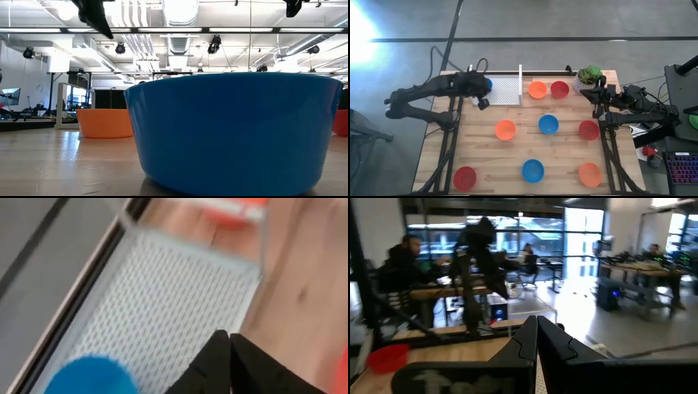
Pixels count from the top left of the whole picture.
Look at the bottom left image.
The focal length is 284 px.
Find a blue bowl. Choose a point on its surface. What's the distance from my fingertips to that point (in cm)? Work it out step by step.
Where the fingertips would meet: pixel (231, 344), depth ≈ 11.0 cm
Blue bowl: pixel (90, 382), depth ≈ 36.3 cm
Ahead = object depth − fingertip depth = 36.3 − 11.0 = 25.3 cm
Right of the fingertips ≈ -15.9 cm
Down from the fingertips ≈ 9.3 cm
Straight-line distance = √(ahead² + right² + down²) = √(25.3² + (-15.9)² + 9.3²) = 31.3 cm
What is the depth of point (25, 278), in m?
1.526
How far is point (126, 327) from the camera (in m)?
0.391
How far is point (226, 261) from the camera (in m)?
0.402
